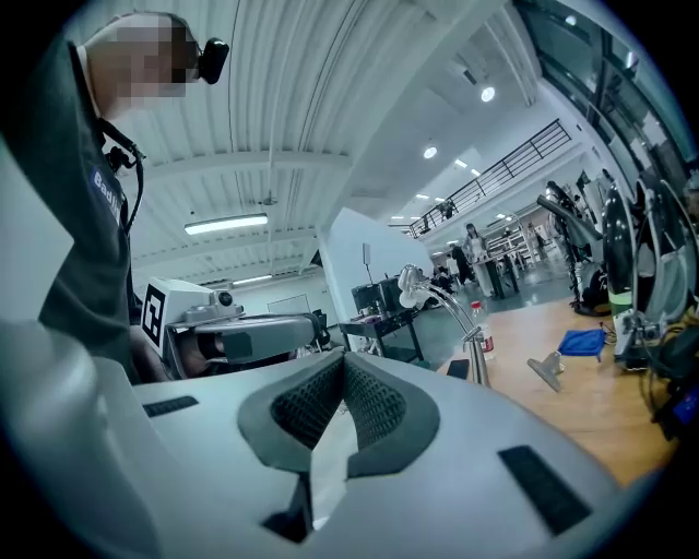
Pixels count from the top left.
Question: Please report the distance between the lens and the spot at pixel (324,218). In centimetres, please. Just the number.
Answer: 292.7

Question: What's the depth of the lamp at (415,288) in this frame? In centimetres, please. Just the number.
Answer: 39.2

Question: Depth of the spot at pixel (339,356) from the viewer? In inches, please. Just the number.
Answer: 3.8

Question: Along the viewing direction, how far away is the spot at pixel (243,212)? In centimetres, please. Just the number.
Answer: 222.4

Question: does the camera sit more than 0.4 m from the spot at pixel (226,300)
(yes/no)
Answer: No.

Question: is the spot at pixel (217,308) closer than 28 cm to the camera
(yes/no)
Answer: Yes.

